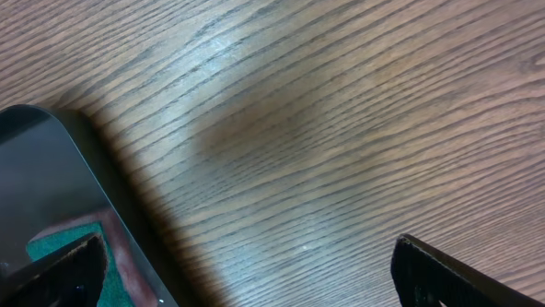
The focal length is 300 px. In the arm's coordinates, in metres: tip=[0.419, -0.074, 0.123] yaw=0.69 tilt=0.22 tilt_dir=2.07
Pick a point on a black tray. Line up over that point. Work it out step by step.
Black tray: at (39, 177)
Spot straight below the gripper: (241, 150)
Gap right in the picture ≈ -0.148 m
Gap up in the picture ≈ -0.021 m
Picture right, in the arm's axes = (cos(yaw), sin(yaw)) = (cos(0.69), sin(0.69)) = (0.771, 0.637)
Picture up, in the arm's axes = (-sin(yaw), cos(yaw)) = (-0.637, 0.771)
Move = gap right · picture right + gap up · picture up = -0.148 · (0.771, 0.637) + (-0.021) · (-0.637, 0.771) = (-0.101, -0.110) m
Target = tip + move = (0.419, -0.074) + (-0.101, -0.110) = (0.318, -0.184) m
Distance to move = √((-0.101)² + (-0.110)²) = 0.149 m
Lined up before moving (within 0.02 m)? 0.149 ≥ 0.02, so no
